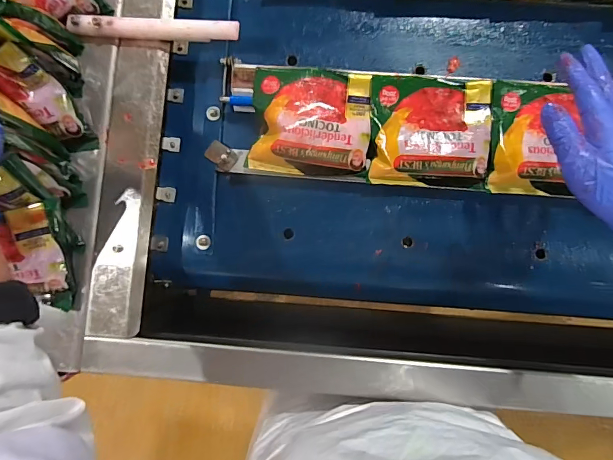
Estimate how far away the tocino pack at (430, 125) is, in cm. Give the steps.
Opposite edges: (373, 131), (491, 131)
Actual size ≈ 14.0 cm
Size in pixels = 491 − 373 = 118 px
Focal length ≈ 400 px
Depth = focal length × actual size ÷ size in pixels = 400 × 14.0 ÷ 118 = 47.5 cm
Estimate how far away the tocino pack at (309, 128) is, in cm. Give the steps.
Opposite edges: (252, 102), (370, 102)
Actual size ≈ 14.4 cm
Size in pixels = 370 − 252 = 118 px
Depth = focal length × actual size ÷ size in pixels = 400 × 14.4 ÷ 118 = 48.8 cm
